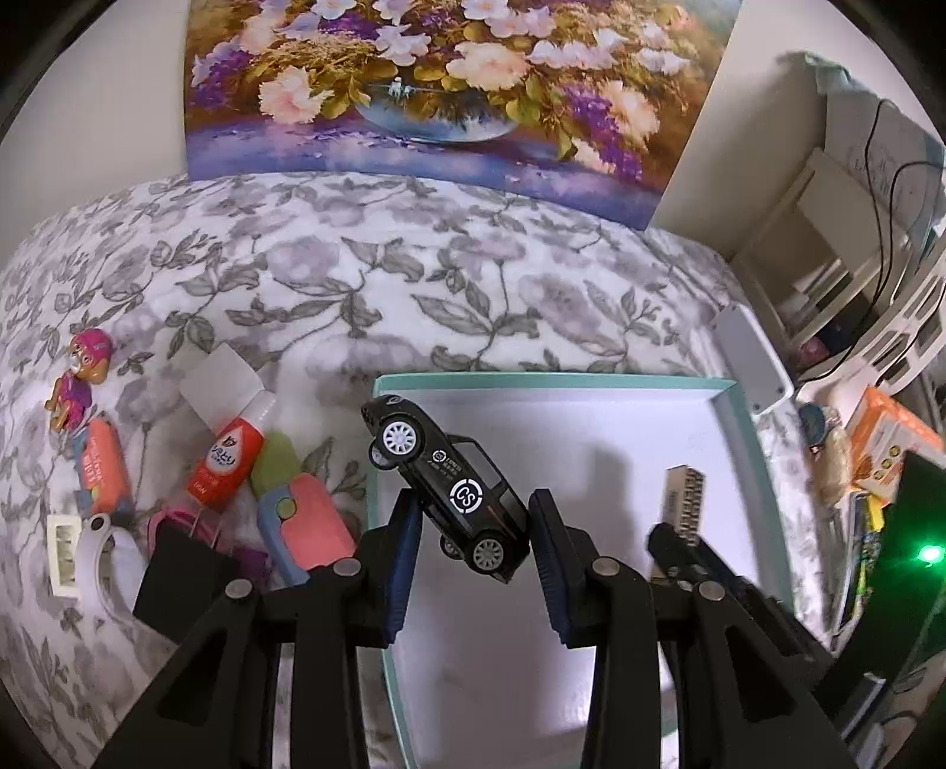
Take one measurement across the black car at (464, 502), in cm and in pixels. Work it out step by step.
Physical size ≈ 6.8 cm
Edge pixels: (379, 396), (517, 568)
Size in the image = √((517 − 379)² + (568 − 396)²) = 221 px
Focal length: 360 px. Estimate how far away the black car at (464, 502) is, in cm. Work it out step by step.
Distance = focal length × physical size / size in the image = 360 × 6.8 / 221 = 11.1 cm
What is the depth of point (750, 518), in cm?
22.5
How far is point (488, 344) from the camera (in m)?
0.245
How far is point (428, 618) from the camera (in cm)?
15.8
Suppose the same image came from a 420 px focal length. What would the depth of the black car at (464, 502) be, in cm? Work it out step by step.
Distance = focal length × physical size / size in the image = 420 × 6.8 / 221 = 12.9 cm
